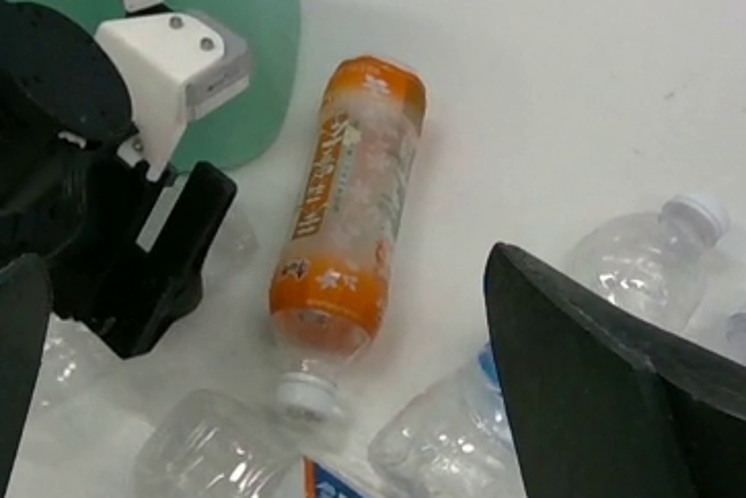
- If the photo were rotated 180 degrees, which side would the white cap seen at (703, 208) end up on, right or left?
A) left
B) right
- A) left
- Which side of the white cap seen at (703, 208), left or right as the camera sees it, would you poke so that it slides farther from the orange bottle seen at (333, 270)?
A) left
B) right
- A) left
